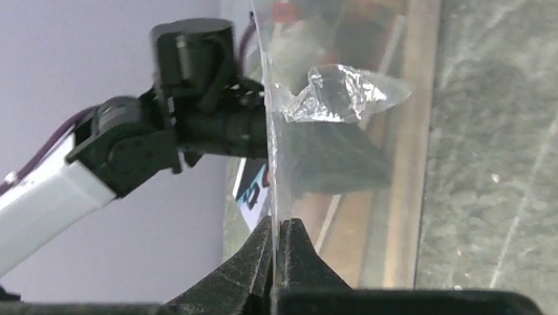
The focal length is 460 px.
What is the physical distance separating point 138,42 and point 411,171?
0.627 meters

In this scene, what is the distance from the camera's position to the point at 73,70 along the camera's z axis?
0.806 m

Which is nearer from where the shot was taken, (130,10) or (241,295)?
(241,295)

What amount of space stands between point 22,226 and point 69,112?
454 mm

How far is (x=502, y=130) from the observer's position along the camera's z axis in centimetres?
32.8

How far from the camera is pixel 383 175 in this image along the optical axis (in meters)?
0.409

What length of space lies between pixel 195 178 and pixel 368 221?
52.6 cm

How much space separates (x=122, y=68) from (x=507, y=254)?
725 mm

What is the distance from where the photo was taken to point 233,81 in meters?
0.407

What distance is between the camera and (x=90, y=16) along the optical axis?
821 mm

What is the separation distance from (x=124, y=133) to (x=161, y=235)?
51.2cm

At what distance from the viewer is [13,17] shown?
77.0 centimetres

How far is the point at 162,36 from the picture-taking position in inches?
14.83

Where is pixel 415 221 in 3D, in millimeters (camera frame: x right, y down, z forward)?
(123, 57, 401)

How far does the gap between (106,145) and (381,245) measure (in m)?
0.254

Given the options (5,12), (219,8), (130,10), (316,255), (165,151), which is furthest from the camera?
(219,8)

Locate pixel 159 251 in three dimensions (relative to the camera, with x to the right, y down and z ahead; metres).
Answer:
(-0.221, 0.177, 0.856)

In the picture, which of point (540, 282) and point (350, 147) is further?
point (350, 147)

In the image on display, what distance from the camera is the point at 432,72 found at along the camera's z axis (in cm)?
39.7

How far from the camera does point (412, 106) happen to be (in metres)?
0.401

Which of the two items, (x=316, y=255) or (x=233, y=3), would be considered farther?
(x=233, y=3)

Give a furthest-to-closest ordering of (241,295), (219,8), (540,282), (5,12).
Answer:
(219,8), (5,12), (540,282), (241,295)

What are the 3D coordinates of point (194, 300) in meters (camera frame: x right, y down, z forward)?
(-0.014, 0.025, 0.078)
